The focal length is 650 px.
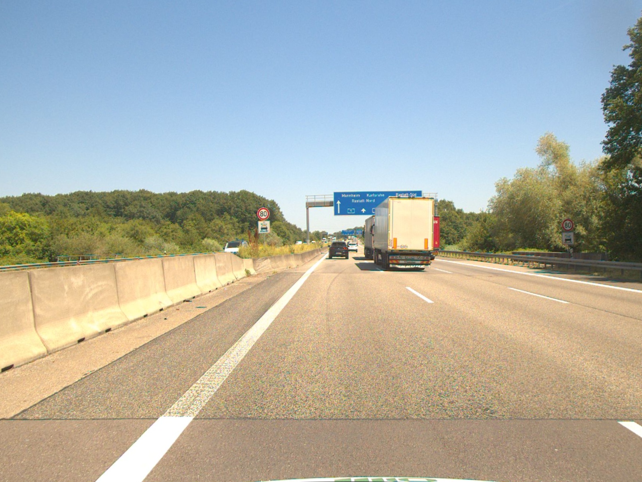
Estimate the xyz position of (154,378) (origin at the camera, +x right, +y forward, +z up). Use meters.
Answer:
(-1.89, 7.48, -1.50)

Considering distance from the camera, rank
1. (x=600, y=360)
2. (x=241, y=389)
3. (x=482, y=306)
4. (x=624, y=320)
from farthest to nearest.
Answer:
(x=482, y=306) > (x=624, y=320) > (x=600, y=360) > (x=241, y=389)

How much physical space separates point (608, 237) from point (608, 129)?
30.4ft

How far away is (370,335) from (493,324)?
2964 millimetres

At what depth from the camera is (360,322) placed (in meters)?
12.9

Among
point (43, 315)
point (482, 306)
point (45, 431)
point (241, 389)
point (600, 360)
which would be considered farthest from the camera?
point (482, 306)

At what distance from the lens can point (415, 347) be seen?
977cm

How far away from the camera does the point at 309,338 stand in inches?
420

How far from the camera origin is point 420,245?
35.1 metres

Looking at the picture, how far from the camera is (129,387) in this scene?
7.11m

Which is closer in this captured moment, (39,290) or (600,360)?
(600,360)

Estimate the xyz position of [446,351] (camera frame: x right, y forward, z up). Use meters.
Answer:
(1.80, 9.24, -1.51)

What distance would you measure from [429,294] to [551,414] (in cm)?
1413

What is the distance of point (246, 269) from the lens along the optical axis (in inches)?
1205

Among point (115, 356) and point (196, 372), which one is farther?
point (115, 356)

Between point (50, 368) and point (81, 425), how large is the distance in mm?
3089

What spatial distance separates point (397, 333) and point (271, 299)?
742cm

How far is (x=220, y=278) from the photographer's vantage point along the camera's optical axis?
2363 cm

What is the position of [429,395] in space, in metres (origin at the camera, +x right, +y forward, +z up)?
(1.12, 6.63, -1.52)

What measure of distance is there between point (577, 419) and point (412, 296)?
13.6 metres

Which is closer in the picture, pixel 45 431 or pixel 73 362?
pixel 45 431

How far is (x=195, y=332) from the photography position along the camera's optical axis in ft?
37.3

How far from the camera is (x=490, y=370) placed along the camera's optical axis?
7.93m
